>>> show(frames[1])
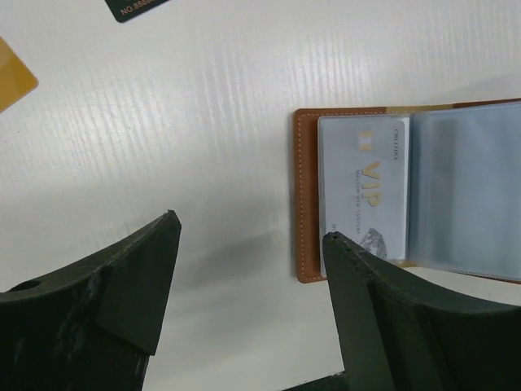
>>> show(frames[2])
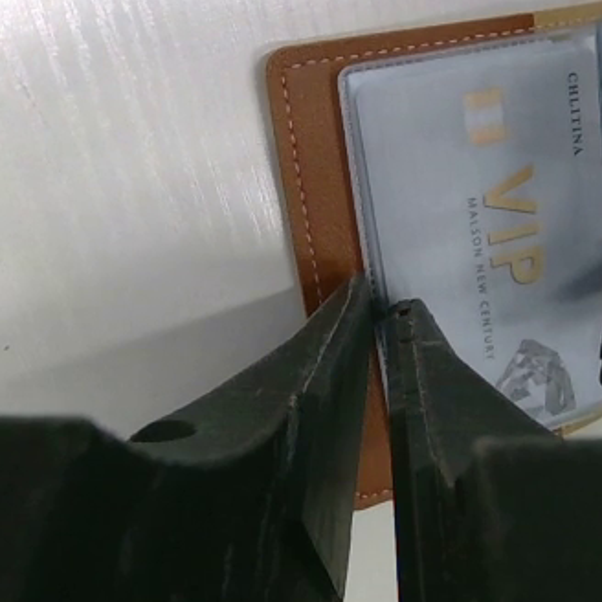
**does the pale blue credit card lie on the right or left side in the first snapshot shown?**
right

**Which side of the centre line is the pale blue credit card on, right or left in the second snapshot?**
right

